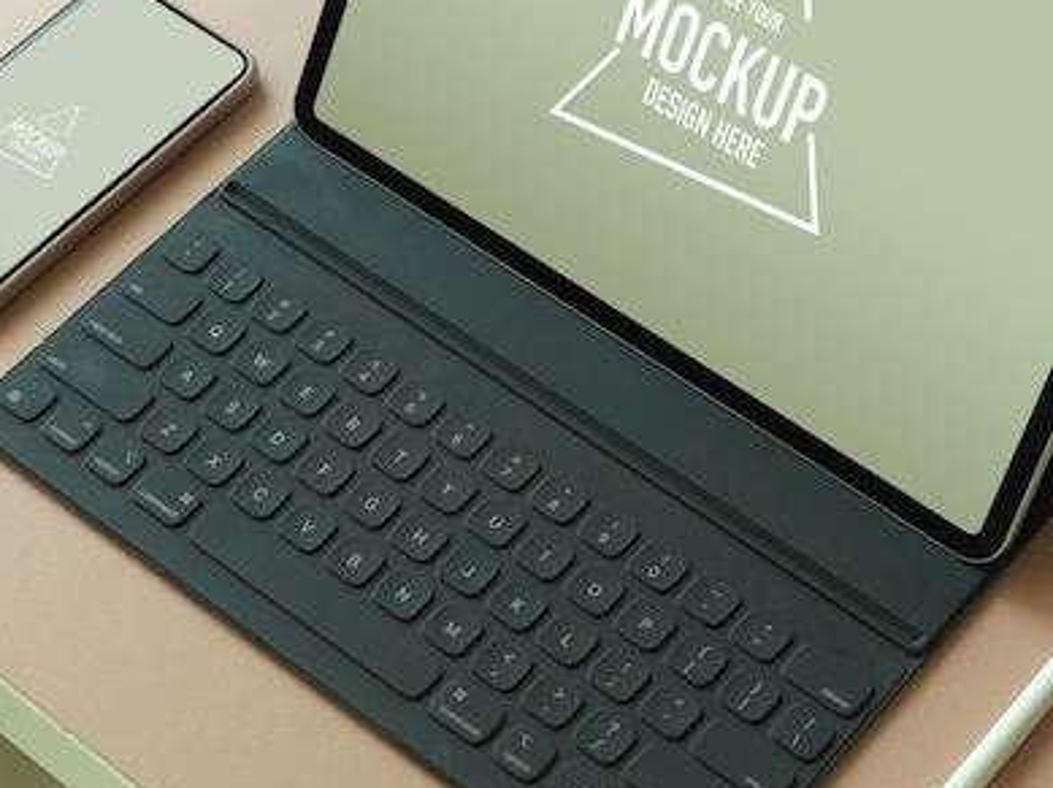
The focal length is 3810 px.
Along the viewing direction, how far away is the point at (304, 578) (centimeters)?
It's about 110.0 cm away.

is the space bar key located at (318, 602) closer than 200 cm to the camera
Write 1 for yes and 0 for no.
1

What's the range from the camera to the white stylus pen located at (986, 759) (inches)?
I'd say 42.4 in.

